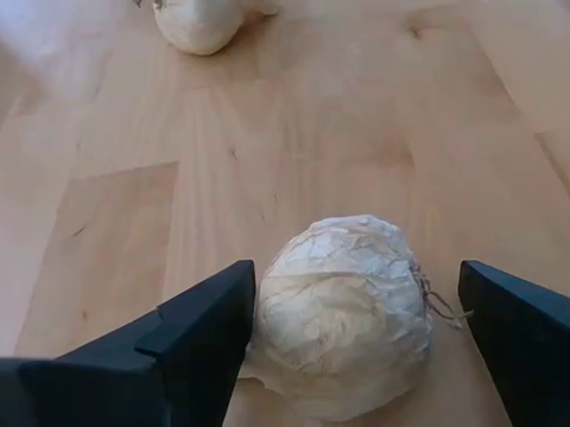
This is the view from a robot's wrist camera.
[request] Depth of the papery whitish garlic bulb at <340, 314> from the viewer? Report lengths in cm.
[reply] 8.2cm
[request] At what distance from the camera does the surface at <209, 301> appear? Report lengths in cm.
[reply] 8.1cm
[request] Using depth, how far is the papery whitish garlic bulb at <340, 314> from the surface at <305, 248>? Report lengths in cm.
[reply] 1.9cm
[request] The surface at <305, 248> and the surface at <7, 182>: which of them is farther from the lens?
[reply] The surface at <7, 182>
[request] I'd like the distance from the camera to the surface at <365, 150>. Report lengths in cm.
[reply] 14.9cm
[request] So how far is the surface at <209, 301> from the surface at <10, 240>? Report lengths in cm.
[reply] 12.2cm
